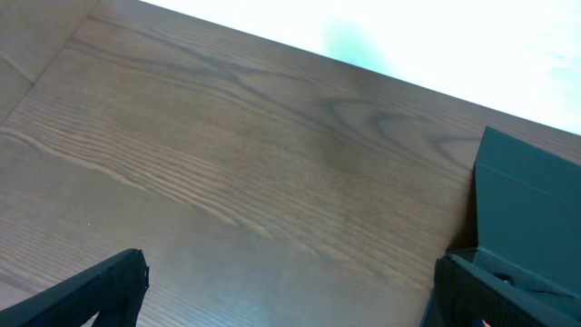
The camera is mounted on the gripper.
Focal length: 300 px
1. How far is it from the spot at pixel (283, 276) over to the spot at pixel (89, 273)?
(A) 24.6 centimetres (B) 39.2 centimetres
(B) 39.2 centimetres
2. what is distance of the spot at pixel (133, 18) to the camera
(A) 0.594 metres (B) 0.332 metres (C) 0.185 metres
(A) 0.594 metres
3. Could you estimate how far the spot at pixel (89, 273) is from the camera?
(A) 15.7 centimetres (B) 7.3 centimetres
(B) 7.3 centimetres
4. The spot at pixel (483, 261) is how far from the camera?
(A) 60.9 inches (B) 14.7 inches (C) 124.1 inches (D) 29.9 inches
(B) 14.7 inches
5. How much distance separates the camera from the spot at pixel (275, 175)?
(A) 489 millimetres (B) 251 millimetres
(A) 489 millimetres
